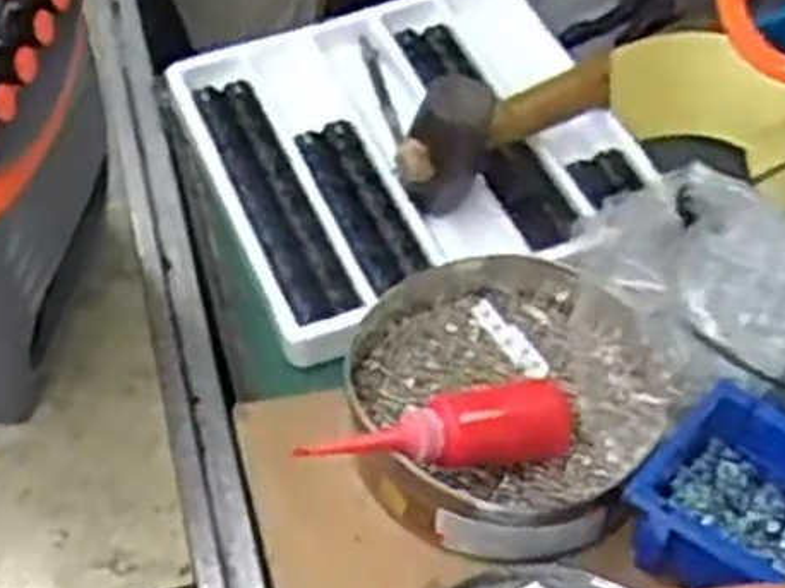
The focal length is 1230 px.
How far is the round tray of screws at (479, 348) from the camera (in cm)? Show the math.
Edges: (348, 406), (684, 406)
Real span ≈ 20.9 cm
Span in pixels = 684 − 348 = 336 px
Distance from the camera = focal length × real span / span in pixels = 1230 × 20.9 / 336 = 76.5 cm
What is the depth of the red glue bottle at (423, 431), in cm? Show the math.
Edges: (294, 448), (575, 433)
Real span ≈ 16.5 cm
Span in pixels = √((575 − 294)² + (448 − 433)²) = 281 px
Distance from the camera = focal length × real span / span in pixels = 1230 × 16.5 / 281 = 72.2 cm
